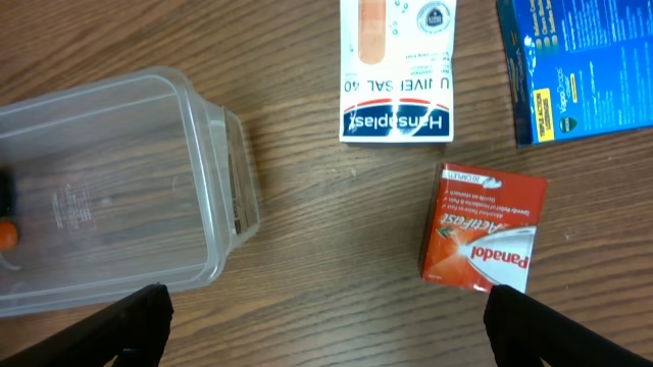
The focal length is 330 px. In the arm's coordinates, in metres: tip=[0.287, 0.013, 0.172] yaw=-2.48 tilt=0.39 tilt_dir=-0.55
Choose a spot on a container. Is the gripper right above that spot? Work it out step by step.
Container: pixel (126, 159)
Going straight down, the gripper lands at: (356, 210)
Error right in the image ≈ -0.217 m
Error up in the image ≈ 0.041 m
Image right, in the arm's axes = (cos(yaw), sin(yaw)) = (cos(-2.48), sin(-2.48)) = (-0.789, -0.614)
Image up, in the arm's axes = (-sin(yaw), cos(yaw)) = (0.614, -0.789)
Move = error right * image right + error up * image up = -0.217 * (-0.789, -0.614) + 0.041 * (0.614, -0.789) = (0.196, 0.101) m
Goal = tip + move = (0.287, 0.013) + (0.196, 0.101) = (0.483, 0.114) m
Distance to move = sqrt(0.196^2 + 0.101^2) = 0.220 m
Lined up (within 0.02 m)? 0.220 >= 0.02, so no
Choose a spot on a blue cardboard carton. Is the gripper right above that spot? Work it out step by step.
Blue cardboard carton: pixel (579, 41)
Going straight down, the gripper lands at: (356, 210)
Error right in the image ≈ 0.146 m
Error up in the image ≈ 0.119 m
Image right, in the arm's axes = (cos(yaw), sin(yaw)) = (cos(-2.48), sin(-2.48)) = (-0.789, -0.614)
Image up, in the arm's axes = (-sin(yaw), cos(yaw)) = (0.614, -0.789)
Move = error right * image right + error up * image up = 0.146 * (-0.789, -0.614) + 0.119 * (0.614, -0.789) = (-0.042, -0.184) m
Goal = tip + move = (0.287, 0.013) + (-0.042, -0.184) = (0.245, -0.171) m
Distance to move = sqrt((-0.042)^2 + (-0.184)^2) = 0.189 m
Lined up (within 0.02 m)? 0.189 >= 0.02, so no
